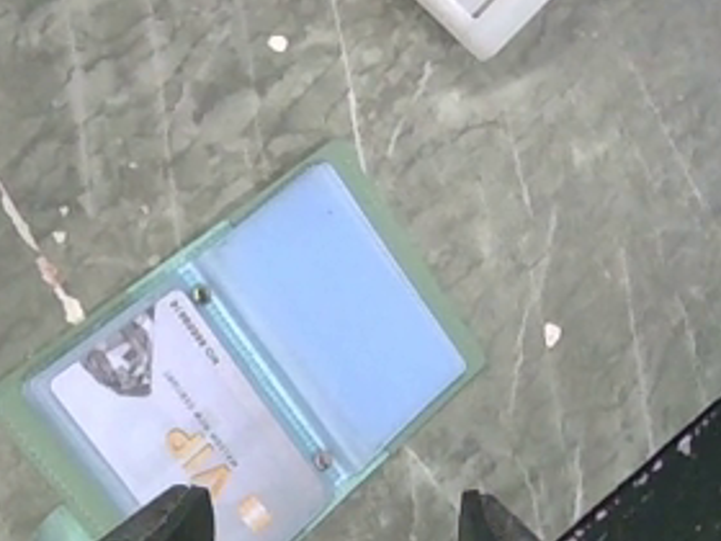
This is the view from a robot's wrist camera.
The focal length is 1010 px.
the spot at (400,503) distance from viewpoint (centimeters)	37.0
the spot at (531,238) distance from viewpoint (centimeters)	42.5
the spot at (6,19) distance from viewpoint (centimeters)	33.3
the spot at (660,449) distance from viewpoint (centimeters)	44.3
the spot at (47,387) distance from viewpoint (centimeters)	31.1
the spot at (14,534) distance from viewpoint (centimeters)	30.1
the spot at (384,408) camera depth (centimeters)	36.7
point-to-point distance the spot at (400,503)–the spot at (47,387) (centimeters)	13.6
